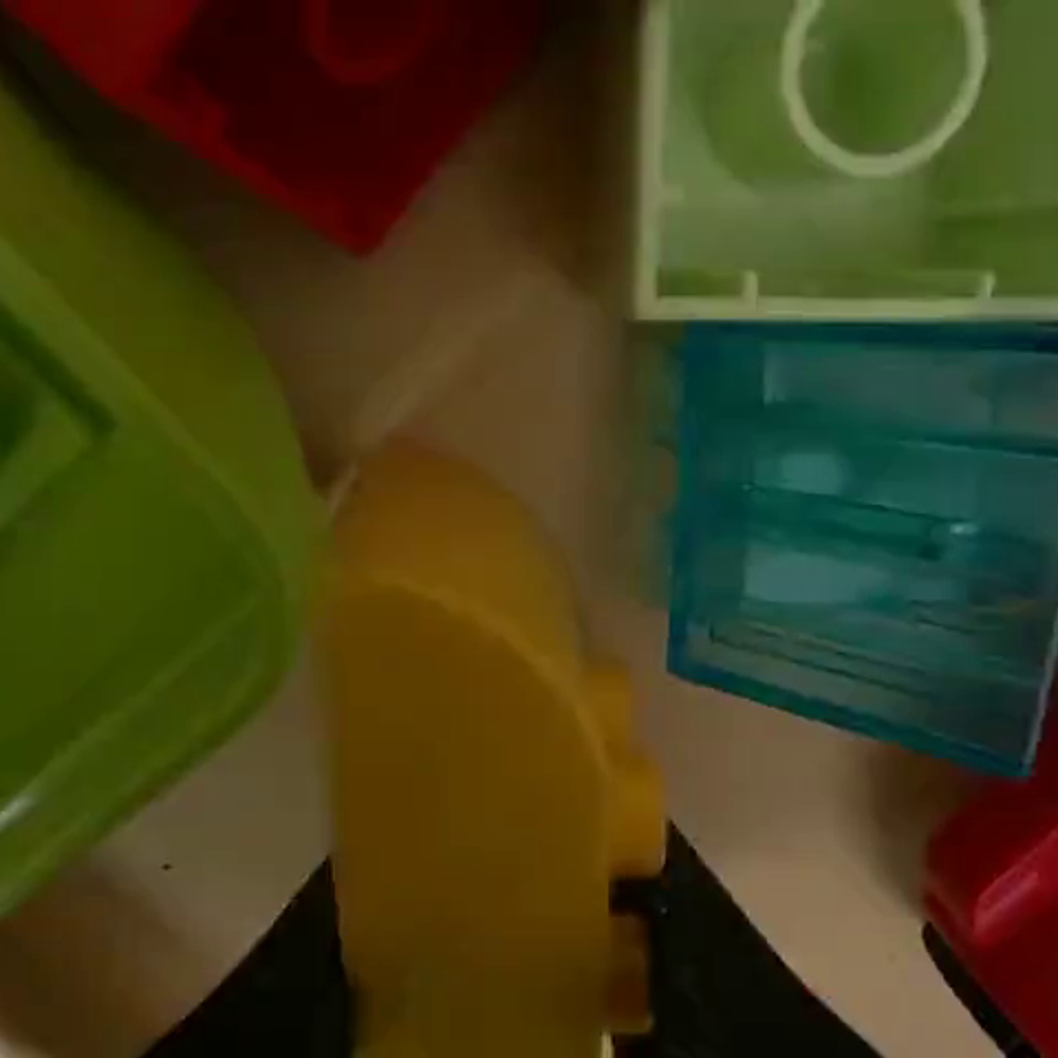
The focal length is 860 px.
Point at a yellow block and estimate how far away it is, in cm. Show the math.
Pixel: (461, 814)
Endpoints: (329, 759), (637, 741)
Size in pixels = sqrt((637 - 329)**2 + (759 - 741)**2) = 309 px
Real size ~ 2.3 cm
Depth = focal length * real size / size in pixels = 860 * 2.3 / 309 = 6.4 cm
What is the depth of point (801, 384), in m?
0.065
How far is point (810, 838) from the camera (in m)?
0.100
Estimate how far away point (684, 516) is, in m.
0.070
